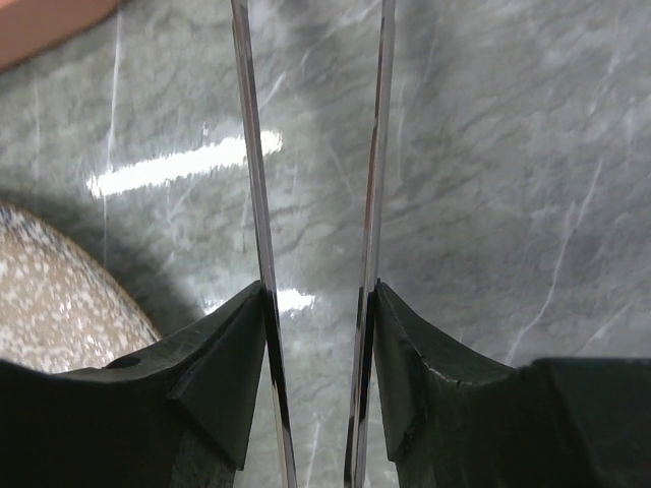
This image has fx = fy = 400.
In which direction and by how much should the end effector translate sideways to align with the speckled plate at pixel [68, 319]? Left by 5.3 inches
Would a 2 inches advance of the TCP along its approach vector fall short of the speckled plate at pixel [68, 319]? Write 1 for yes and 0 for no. 0
